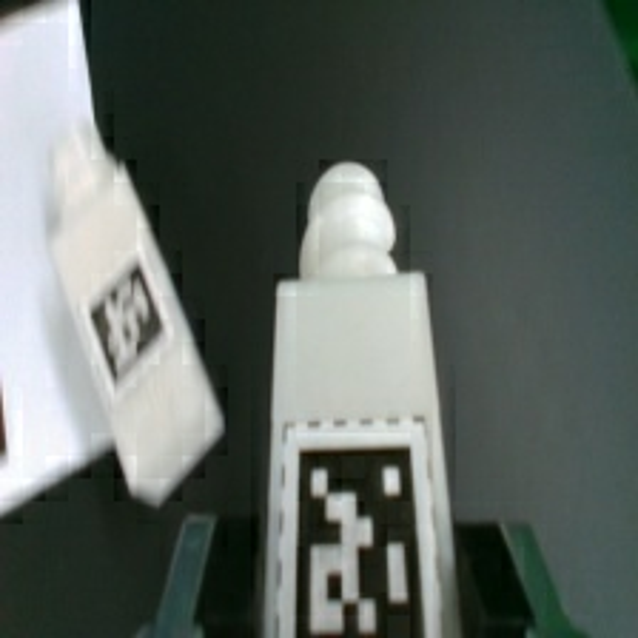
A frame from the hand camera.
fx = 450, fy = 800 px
Which sits closer to the camera, the surface at (66, 178) or the surface at (471, 212), in this frame?
=> surface at (66, 178)
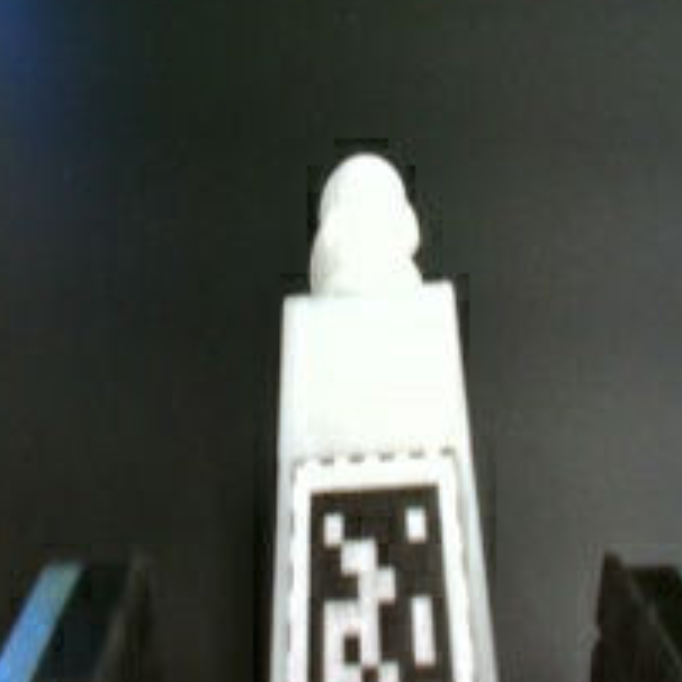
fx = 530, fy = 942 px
Which sits closer to the camera, the surface at (234, 464) or the surface at (15, 116), in this frame?
=> surface at (234, 464)
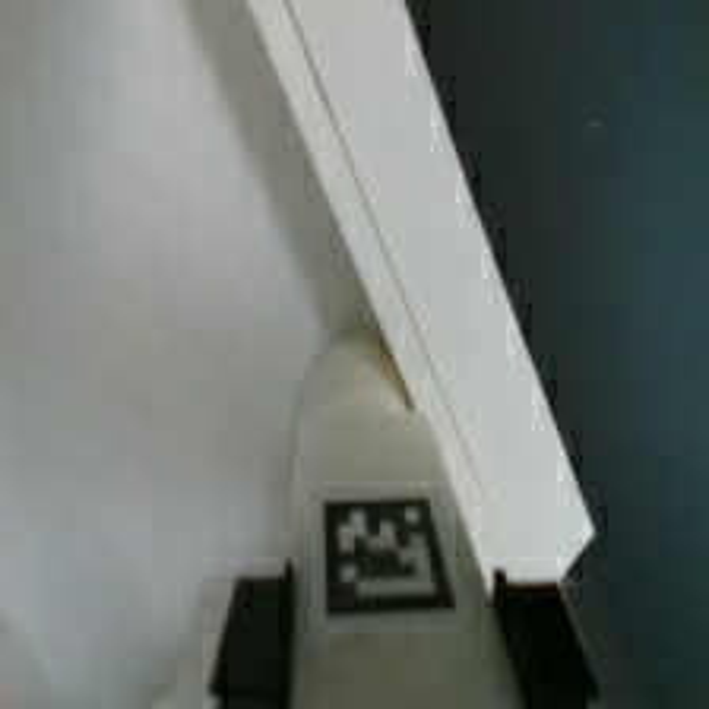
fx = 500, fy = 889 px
Which sits closer to the camera, the surface at (530, 229) or the surface at (324, 153), in this frame?
=> surface at (324, 153)
